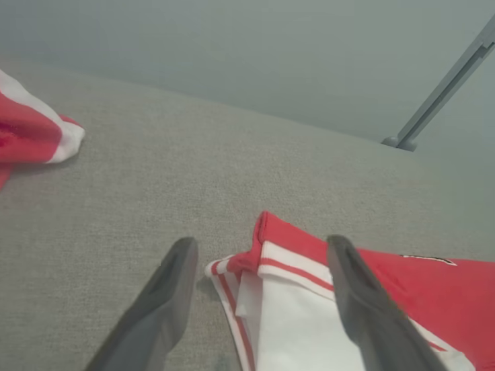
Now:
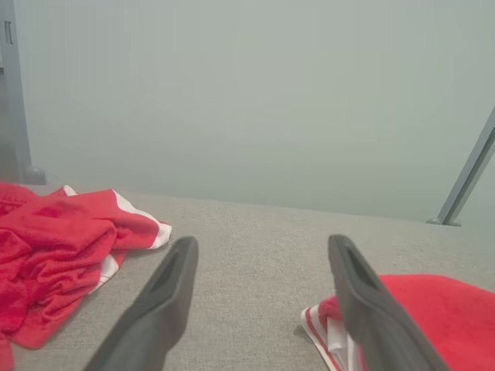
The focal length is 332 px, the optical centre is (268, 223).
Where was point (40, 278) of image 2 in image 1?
out of view
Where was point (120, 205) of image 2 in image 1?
[3, 90]
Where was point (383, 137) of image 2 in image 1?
[364, 33]
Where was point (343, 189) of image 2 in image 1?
[307, 90]
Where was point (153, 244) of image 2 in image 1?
[53, 157]
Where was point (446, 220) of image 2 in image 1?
[404, 140]
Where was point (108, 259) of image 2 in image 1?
out of view
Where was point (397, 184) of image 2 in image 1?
[367, 93]
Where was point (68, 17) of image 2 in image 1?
out of view
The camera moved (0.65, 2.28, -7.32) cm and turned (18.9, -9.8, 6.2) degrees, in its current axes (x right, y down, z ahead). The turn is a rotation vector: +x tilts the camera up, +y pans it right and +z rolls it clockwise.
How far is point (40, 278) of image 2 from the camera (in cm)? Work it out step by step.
In image 1: out of view, so can't triangulate
Estimated depth: about 20.8 cm
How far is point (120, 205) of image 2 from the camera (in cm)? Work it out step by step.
In image 1: (3, 90)
Lens distortion: too large to triangulate
Estimated depth: about 31.8 cm
